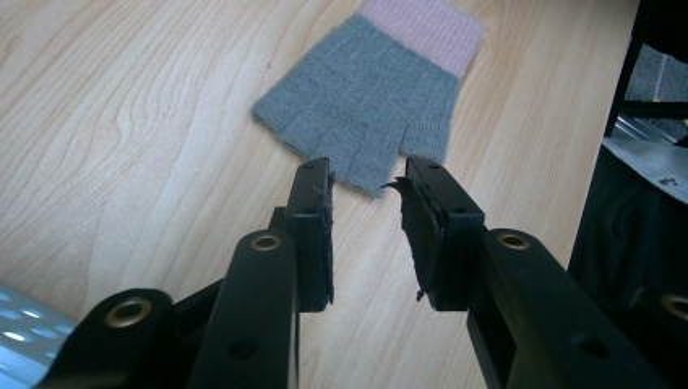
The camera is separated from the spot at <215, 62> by two hundred fifteen millimetres.
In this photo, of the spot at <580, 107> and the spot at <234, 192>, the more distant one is the spot at <580, 107>.
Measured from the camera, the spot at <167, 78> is two hundred five millimetres away.
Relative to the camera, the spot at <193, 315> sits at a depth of seventy millimetres.
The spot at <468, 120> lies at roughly two hundred forty-three millimetres from the camera.
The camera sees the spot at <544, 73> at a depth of two hundred seventy-one millimetres.
